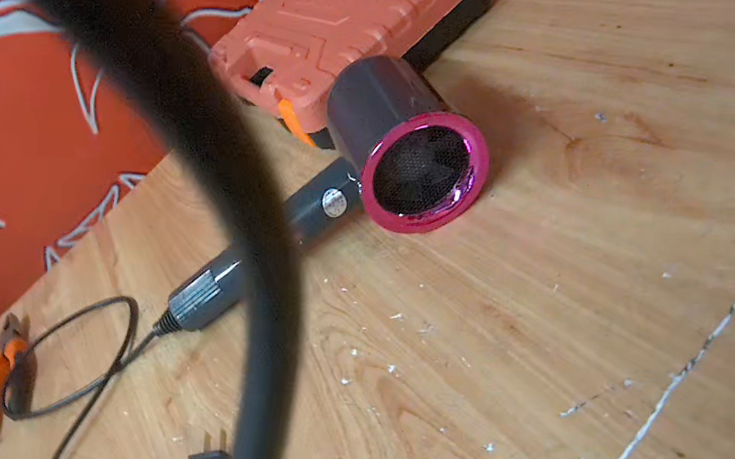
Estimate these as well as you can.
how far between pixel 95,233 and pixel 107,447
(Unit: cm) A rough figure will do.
roughly 32cm

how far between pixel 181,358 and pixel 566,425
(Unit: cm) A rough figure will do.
roughly 26cm

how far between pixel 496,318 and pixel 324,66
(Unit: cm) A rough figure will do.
roughly 24cm

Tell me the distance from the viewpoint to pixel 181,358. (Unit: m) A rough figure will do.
roughly 0.40m

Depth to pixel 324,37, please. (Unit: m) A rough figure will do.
roughly 0.50m

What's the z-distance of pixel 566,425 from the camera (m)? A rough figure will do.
roughly 0.27m

